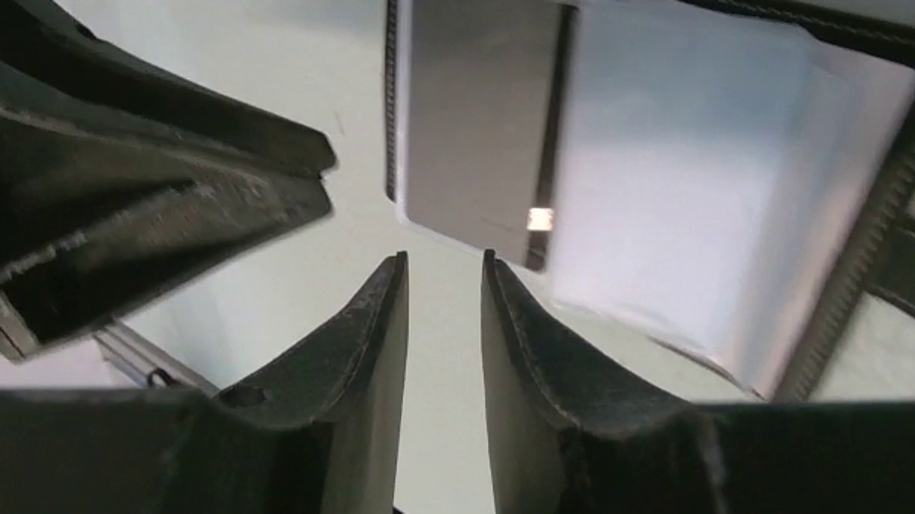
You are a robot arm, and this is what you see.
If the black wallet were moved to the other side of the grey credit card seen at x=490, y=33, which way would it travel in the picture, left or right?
left
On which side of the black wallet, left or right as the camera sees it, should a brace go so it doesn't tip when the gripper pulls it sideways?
left
